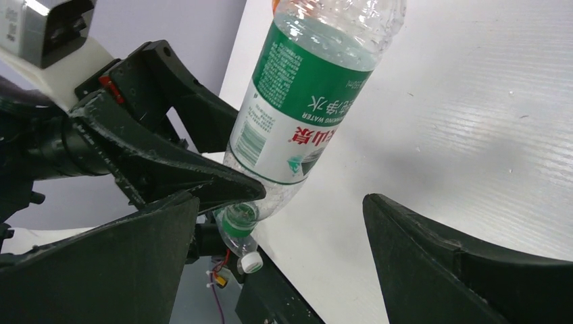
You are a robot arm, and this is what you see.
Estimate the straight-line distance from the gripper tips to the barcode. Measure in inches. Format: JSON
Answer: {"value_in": 1.9}
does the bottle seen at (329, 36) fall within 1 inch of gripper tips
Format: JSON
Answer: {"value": false}
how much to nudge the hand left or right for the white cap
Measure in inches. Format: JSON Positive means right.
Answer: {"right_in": -2.1}
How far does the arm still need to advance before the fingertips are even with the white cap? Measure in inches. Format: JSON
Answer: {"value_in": 4.1}
